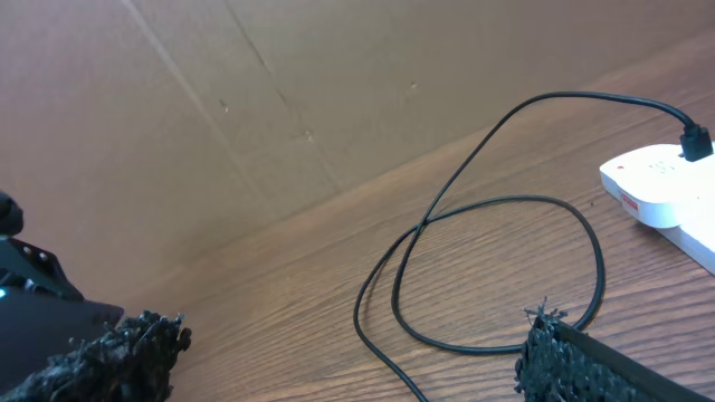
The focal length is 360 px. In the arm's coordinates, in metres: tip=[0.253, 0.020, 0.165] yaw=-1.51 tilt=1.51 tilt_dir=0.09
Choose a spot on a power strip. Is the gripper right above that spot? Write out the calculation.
Power strip: at (661, 185)
Spot straight below the gripper: below the picture
Offset right in the picture ≈ 0.172 m
Offset up in the picture ≈ 0.159 m
Picture right, in the arm's axes = (cos(yaw), sin(yaw)) = (cos(-1.51), sin(-1.51)) = (0.061, -0.998)
Picture up, in the arm's axes = (-sin(yaw), cos(yaw)) = (0.998, 0.061)
Move = offset right × picture right + offset up × picture up = 0.172 × (0.061, -0.998) + 0.159 × (0.998, 0.061) = (0.169, -0.162) m
Target = tip + move = (0.253, 0.020) + (0.169, -0.162) = (0.422, -0.142) m
Length of the move = √(0.169² + (-0.162)²) = 0.234 m
Lined up (within 0.02 m)? 0.234 ≥ 0.02, so no
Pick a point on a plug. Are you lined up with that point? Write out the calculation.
Plug: at (696, 143)
Spot straight below the gripper: below the picture
Offset right in the picture ≈ 0.196 m
Offset up in the picture ≈ 0.160 m
Picture right, in the arm's axes = (cos(yaw), sin(yaw)) = (cos(-1.51), sin(-1.51)) = (0.061, -0.998)
Picture up, in the arm's axes = (-sin(yaw), cos(yaw)) = (0.998, 0.061)
Move = offset right × picture right + offset up × picture up = 0.196 × (0.061, -0.998) + 0.160 × (0.998, 0.061) = (0.172, -0.186) m
Target = tip + move = (0.253, 0.020) + (0.172, -0.186) = (0.425, -0.166) m
Length of the move = √(0.172² + (-0.186)²) = 0.253 m
Lined up (within 0.02 m)? 0.253 ≥ 0.02, so no
